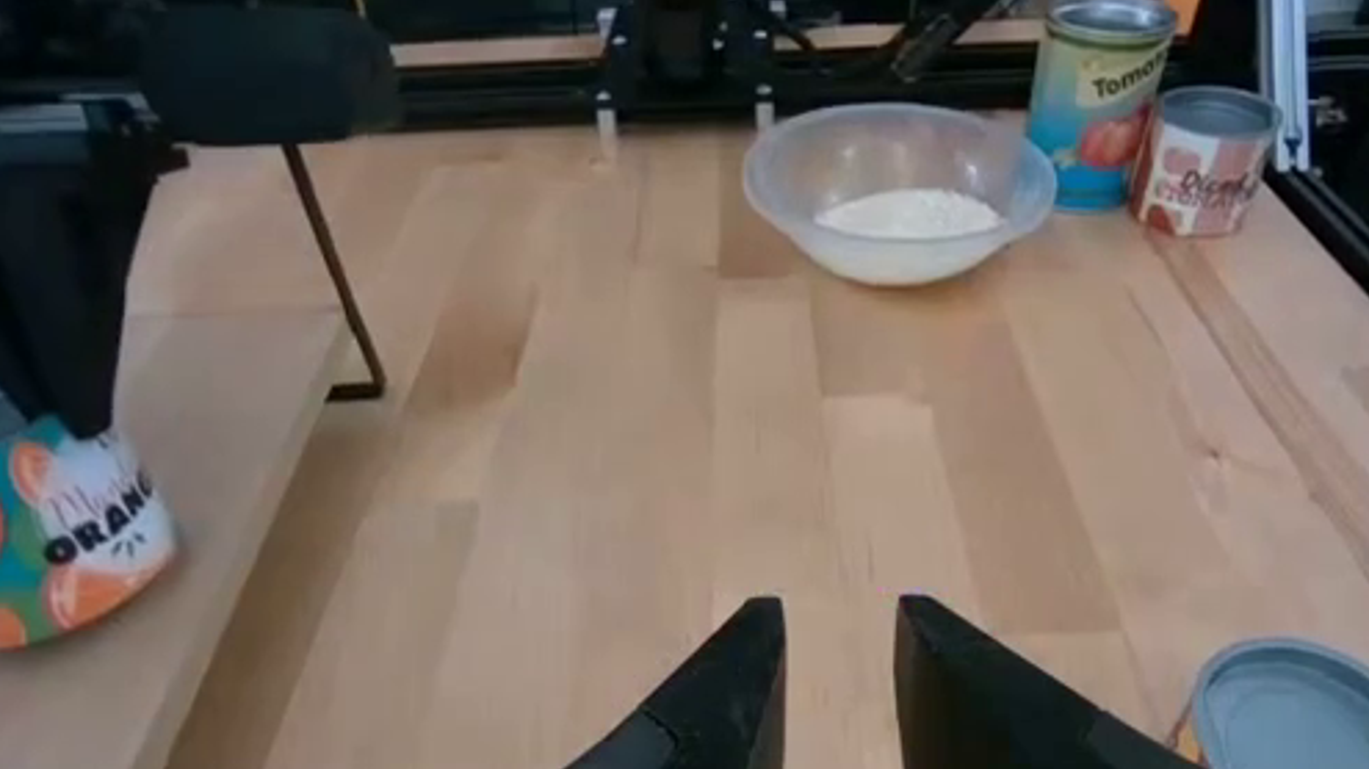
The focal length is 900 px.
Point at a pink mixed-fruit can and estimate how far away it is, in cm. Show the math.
Location: (1207, 145)
Edge pixels: (1181, 233), (1222, 89)
Size in the image = √((1222 - 1181)² + (233 - 89)²) = 150 px
Actual size ≈ 7.6 cm
Distance from the camera = focal length · actual size / size in the image = 900 · 7.6 / 150 = 45.6 cm
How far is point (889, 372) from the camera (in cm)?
41.0
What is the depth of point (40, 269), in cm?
21.9
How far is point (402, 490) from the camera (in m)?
0.363
